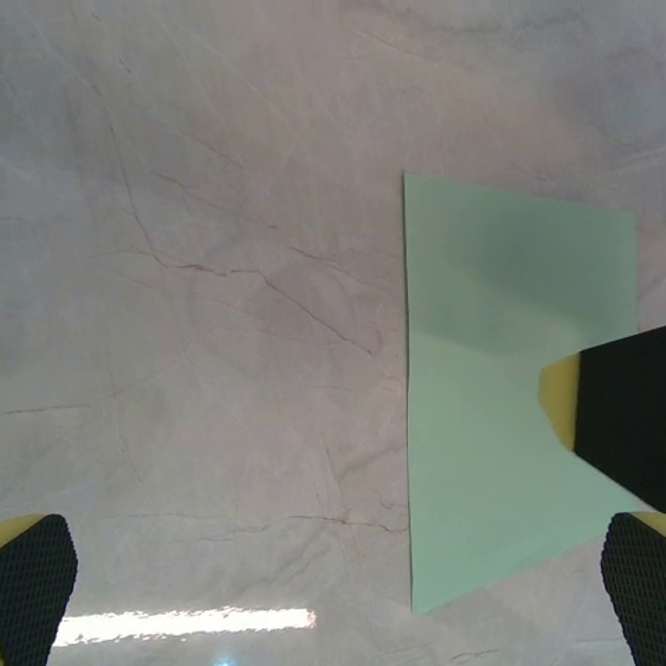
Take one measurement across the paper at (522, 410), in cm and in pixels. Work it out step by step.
Physical span: about 18.8 cm
Edges: (519, 194), (525, 565)
Apparent span = sqrt((525 - 519)^2 + (565 - 194)^2) = 371 px
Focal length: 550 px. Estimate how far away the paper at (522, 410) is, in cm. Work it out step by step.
Distance from the camera = focal length * physical span / apparent span = 550 * 18.8 / 371 = 27.9 cm
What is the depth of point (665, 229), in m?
0.357
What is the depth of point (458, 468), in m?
0.249
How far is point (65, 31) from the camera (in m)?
0.159
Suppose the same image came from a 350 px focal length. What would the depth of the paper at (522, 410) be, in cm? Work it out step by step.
Distance from the camera = focal length * physical span / apparent span = 350 * 18.8 / 371 = 17.7 cm
